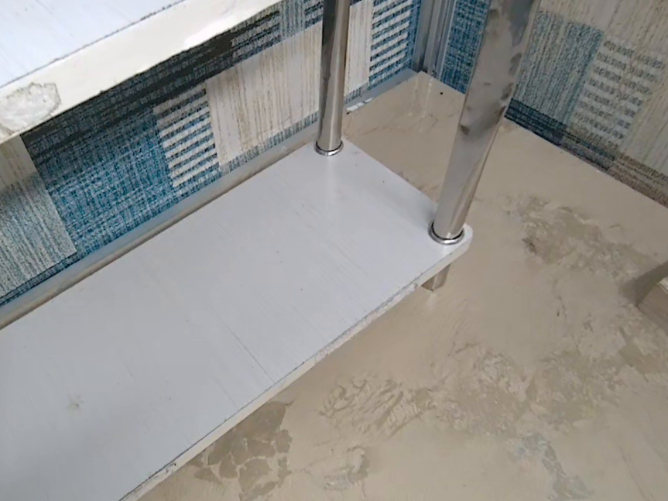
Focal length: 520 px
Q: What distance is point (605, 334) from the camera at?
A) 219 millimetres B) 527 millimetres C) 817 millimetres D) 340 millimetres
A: B) 527 millimetres
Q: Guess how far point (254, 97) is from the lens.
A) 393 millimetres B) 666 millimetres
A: B) 666 millimetres
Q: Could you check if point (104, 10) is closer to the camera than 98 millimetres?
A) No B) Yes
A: A) No
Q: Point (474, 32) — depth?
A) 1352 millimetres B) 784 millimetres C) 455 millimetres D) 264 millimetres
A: B) 784 millimetres
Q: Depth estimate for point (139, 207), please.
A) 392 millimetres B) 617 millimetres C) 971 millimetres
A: B) 617 millimetres
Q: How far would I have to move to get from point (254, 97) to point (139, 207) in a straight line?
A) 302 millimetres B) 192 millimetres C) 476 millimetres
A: B) 192 millimetres
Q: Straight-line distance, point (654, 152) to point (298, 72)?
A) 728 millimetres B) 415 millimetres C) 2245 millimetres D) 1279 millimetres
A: B) 415 millimetres
